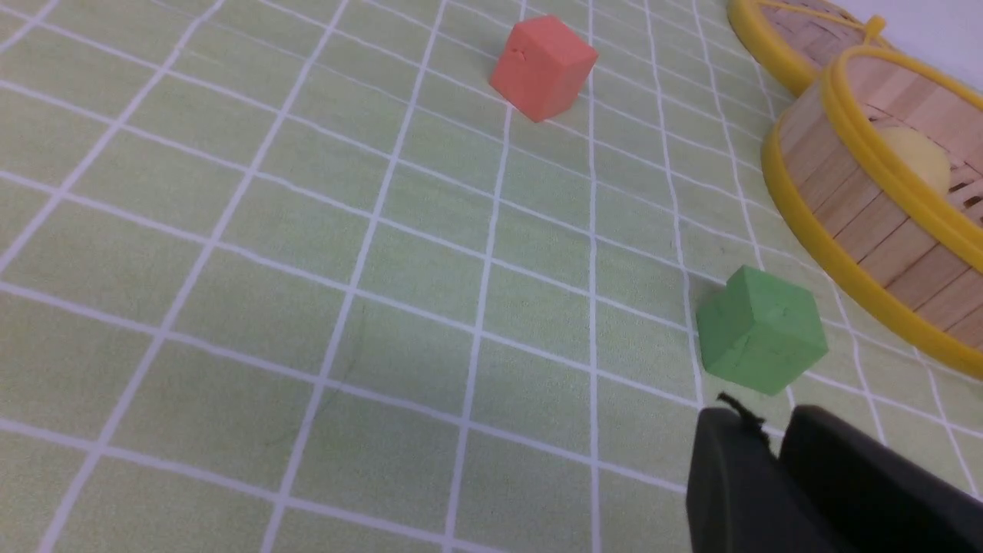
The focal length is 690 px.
[request] Is the green cube more than 3 cm in width?
[reply] yep
[request] In this picture, how far from the camera is the green cube? I need it in centimeters.
[reply] 27.4 cm
